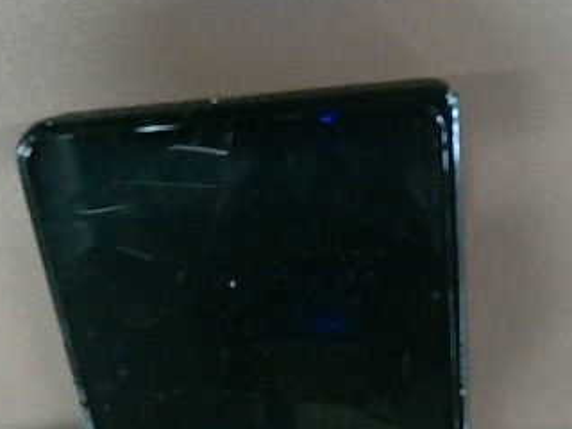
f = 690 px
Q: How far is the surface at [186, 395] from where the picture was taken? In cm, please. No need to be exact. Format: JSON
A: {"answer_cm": 12}
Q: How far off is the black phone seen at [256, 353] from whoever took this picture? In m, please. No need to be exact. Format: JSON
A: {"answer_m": 0.12}
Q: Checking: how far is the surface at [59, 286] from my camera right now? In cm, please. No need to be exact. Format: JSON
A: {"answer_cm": 12}
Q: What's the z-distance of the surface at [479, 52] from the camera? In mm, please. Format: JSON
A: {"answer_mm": 115}
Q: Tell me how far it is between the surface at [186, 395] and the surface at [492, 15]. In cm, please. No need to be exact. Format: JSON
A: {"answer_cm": 8}
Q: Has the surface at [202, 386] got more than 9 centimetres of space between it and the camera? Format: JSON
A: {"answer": true}
